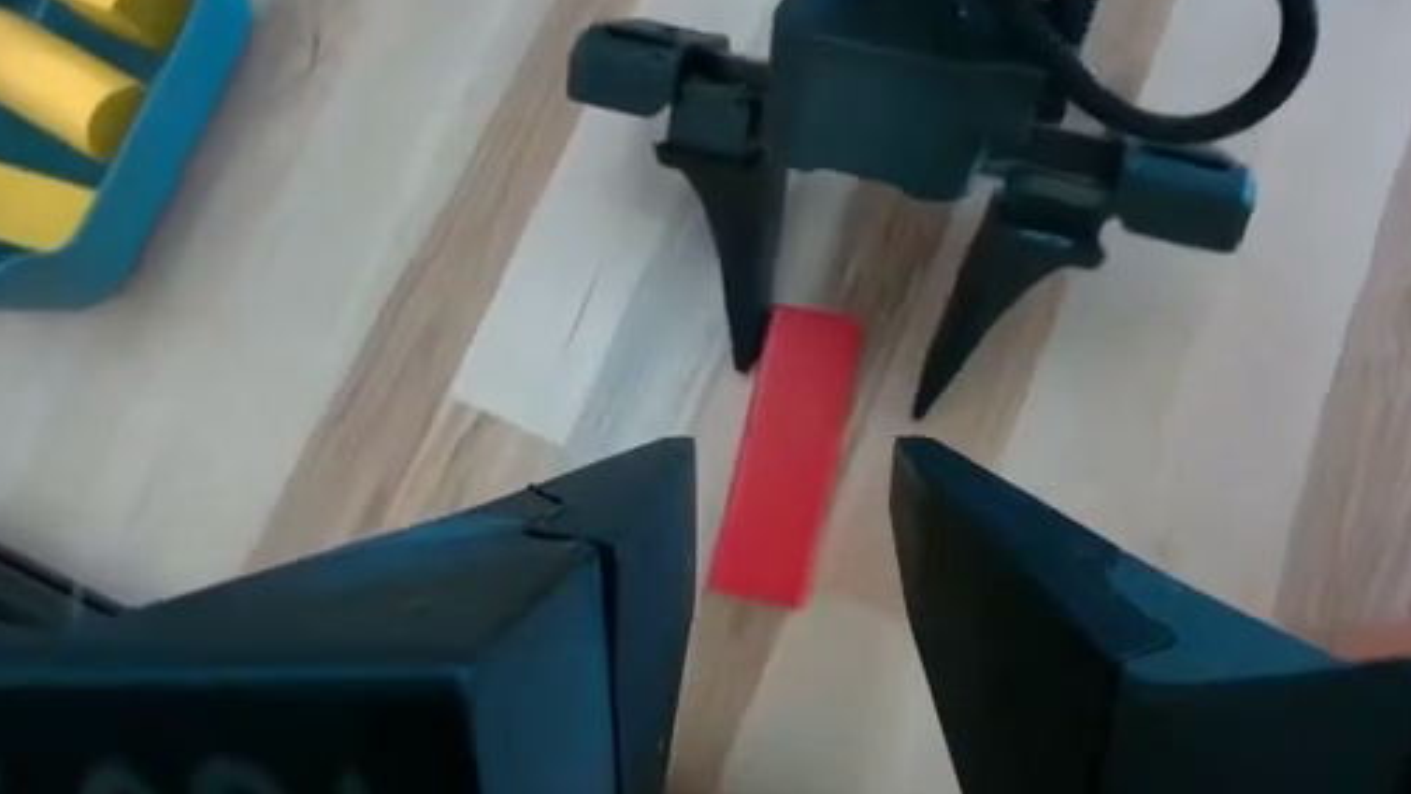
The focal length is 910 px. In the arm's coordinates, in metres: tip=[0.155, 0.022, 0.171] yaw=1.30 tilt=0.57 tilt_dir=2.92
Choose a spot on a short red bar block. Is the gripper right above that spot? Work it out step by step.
Short red bar block: at (803, 394)
Going straight down, the gripper lands at: (762, 509)
Gap right in the picture ≈ 0.014 m
Gap up in the picture ≈ 0.037 m
Picture right, in the arm's axes = (cos(yaw), sin(yaw)) = (cos(1.30), sin(1.30)) = (0.267, 0.964)
Picture up, in the arm's axes = (-sin(yaw), cos(yaw)) = (-0.964, 0.267)
Move = gap right × picture right + gap up × picture up = 0.014 × (0.267, 0.964) + 0.037 × (-0.964, 0.267) = (-0.032, 0.023) m
Goal = tip + move = (0.155, 0.022) + (-0.032, 0.023) = (0.123, 0.045) m
Distance to move = √((-0.032)² + 0.023²) = 0.039 m
Lined up (within 0.02 m)? 0.039 ≥ 0.02, so no
